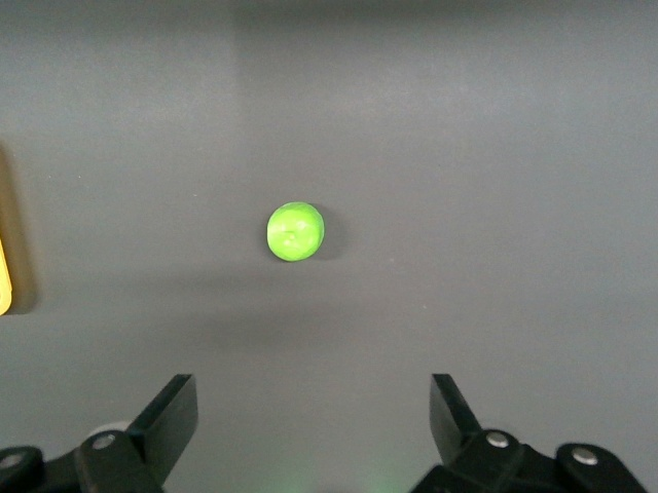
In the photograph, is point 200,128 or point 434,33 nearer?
point 434,33

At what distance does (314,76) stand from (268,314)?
1.113ft

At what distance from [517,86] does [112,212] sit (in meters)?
0.577

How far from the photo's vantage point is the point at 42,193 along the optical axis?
0.560 metres

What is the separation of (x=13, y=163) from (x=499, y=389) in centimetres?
78.4

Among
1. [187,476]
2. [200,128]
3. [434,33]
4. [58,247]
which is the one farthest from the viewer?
[187,476]

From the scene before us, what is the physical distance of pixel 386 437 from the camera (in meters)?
0.638

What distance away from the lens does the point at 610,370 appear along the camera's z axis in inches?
23.60

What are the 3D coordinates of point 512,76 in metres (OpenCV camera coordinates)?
(0.232, -0.221, 0.507)

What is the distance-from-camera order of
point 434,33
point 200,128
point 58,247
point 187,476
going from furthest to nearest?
point 187,476 > point 58,247 > point 200,128 > point 434,33

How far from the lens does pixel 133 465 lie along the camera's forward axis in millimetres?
95

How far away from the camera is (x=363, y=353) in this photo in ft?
1.982

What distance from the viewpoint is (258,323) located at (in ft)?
1.959

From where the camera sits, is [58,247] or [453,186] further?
[58,247]

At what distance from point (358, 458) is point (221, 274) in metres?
0.375

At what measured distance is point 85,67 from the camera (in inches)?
20.44

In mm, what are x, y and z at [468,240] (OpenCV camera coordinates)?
(192, -10, 559)

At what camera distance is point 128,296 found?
0.593 meters

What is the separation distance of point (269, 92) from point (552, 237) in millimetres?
436

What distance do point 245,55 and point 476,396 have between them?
596 mm

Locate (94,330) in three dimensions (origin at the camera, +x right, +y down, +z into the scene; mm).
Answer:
(-366, 127, 608)

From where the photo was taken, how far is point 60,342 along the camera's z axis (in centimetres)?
61.5

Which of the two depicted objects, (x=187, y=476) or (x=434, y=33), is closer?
(x=434, y=33)
